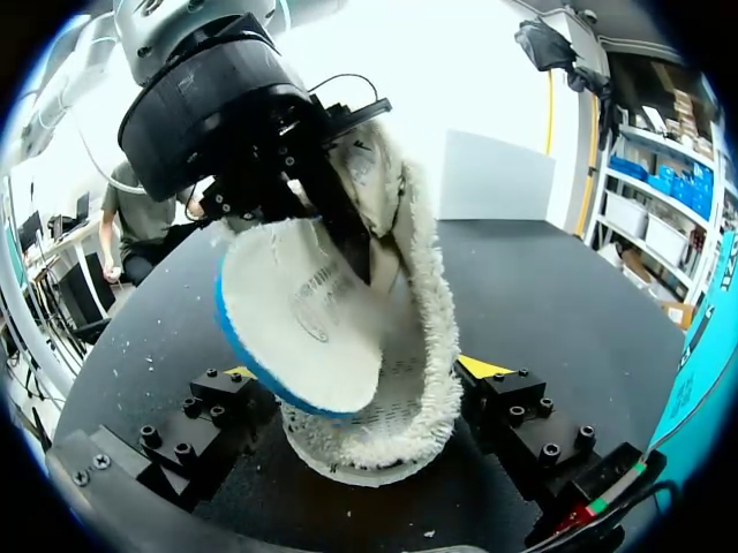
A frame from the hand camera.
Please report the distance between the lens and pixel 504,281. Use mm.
210 mm.
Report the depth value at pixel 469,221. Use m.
0.360 m.
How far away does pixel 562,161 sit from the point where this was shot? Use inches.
58.6 in.
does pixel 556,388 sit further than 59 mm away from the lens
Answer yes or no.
Yes.
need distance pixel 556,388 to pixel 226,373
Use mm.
175 mm.
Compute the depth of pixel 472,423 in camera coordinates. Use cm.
8.0 cm.
